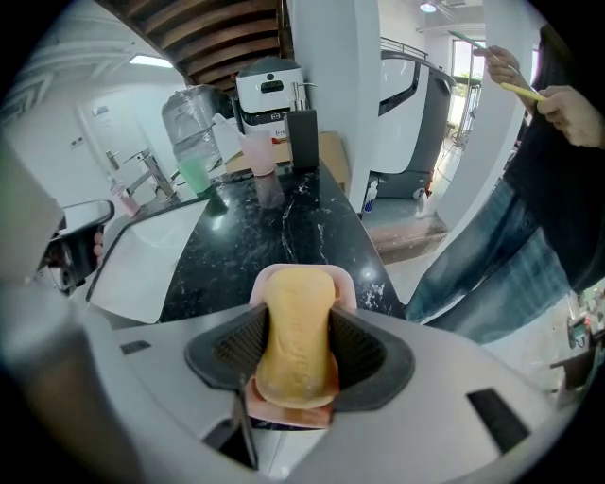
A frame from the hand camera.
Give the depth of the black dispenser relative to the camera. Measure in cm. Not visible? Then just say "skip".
26.7

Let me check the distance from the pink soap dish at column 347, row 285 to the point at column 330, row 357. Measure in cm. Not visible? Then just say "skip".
5.9

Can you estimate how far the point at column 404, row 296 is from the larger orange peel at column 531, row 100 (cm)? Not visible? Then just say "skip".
skip

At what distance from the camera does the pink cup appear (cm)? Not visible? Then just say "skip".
29.5

